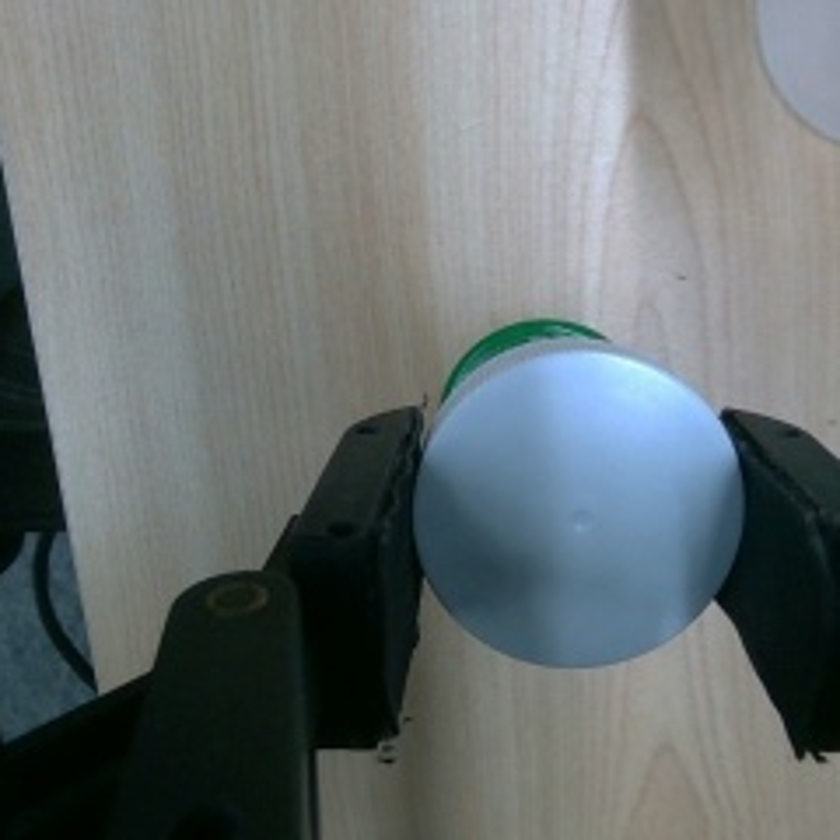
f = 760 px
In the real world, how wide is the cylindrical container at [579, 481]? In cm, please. 3.7
